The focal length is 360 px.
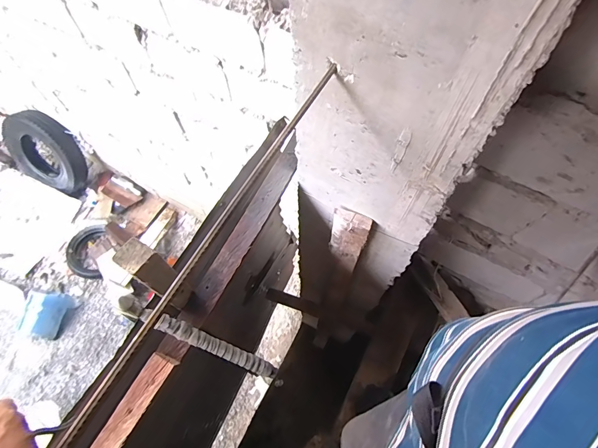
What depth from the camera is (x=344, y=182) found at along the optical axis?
721mm

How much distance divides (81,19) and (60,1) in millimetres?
95

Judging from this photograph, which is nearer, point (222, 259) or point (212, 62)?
point (222, 259)

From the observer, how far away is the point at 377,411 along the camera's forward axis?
67.4 centimetres

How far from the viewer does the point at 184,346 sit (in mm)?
697

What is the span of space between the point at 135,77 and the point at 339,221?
1474mm

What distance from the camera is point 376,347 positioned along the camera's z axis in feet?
4.159

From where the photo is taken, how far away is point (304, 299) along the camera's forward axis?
1389mm

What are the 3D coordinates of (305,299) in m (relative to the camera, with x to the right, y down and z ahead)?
(0.024, 0.288, 1.387)

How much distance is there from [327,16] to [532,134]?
49.5 centimetres

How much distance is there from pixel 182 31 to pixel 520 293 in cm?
151.5

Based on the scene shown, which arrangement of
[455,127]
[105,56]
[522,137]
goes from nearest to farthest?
[455,127] → [522,137] → [105,56]

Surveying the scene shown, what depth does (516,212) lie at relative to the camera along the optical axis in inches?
35.50

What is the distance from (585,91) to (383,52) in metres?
0.401

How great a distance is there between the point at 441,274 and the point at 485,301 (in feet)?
0.588

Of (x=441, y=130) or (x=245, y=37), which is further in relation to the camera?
(x=245, y=37)

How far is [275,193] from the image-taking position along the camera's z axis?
2.648ft

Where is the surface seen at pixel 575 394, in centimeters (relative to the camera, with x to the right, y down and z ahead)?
(20.1, 12.4, 26.3)

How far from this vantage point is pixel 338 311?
1.364 metres

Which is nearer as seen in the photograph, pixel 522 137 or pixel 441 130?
pixel 441 130

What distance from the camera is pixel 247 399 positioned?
2.358 m

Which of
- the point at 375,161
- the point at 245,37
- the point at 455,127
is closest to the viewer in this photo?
the point at 455,127

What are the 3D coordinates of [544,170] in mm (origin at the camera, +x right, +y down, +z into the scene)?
(514, -111, 757)
